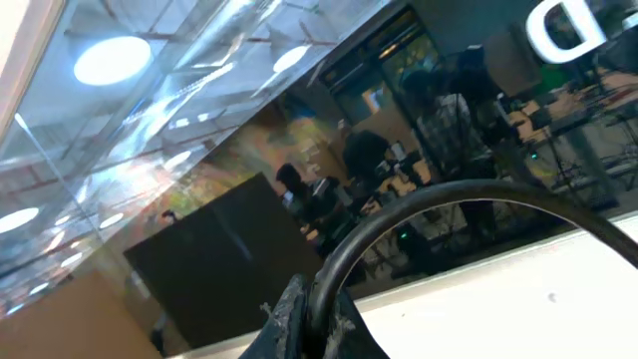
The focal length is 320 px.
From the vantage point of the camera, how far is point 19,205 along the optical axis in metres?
1.493

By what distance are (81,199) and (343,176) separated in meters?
1.220

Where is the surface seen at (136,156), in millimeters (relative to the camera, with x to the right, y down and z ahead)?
(-669, -81, 1195)

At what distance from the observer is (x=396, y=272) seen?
811 millimetres

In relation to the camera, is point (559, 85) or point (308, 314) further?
point (559, 85)

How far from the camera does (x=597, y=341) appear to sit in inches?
18.38

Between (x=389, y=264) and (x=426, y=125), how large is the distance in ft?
1.164

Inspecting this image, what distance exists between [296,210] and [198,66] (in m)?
0.547

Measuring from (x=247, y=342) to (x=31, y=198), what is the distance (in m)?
1.314

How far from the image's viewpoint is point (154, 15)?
1.015 m

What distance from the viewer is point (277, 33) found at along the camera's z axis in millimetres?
867

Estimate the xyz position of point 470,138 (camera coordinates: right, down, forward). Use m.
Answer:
(0.320, -0.083, 0.674)

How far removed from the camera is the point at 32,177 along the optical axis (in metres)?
1.348

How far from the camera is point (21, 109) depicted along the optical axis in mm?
1069

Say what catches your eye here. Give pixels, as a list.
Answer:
- black cable (450, 194)

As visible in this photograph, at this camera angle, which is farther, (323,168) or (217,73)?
(217,73)

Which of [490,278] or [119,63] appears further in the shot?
[119,63]

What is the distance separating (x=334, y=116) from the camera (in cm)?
82.4
